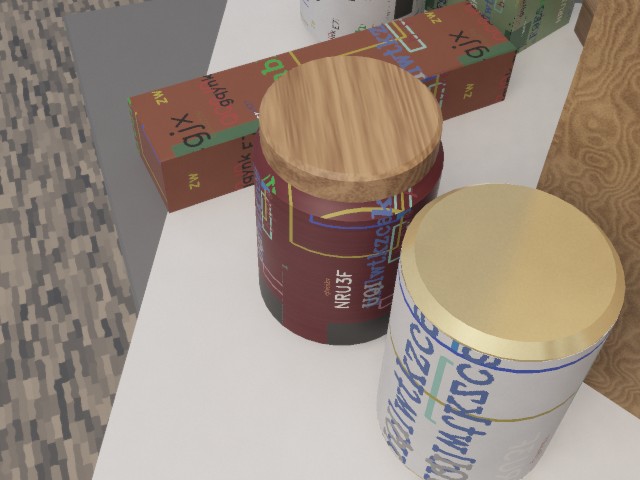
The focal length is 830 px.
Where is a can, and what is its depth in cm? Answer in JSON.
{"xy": [492, 329], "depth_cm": 25.4}
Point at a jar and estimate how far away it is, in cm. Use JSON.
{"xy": [341, 192], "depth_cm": 29.7}
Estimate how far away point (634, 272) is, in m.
0.309
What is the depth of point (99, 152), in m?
0.454
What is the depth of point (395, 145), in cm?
30.2
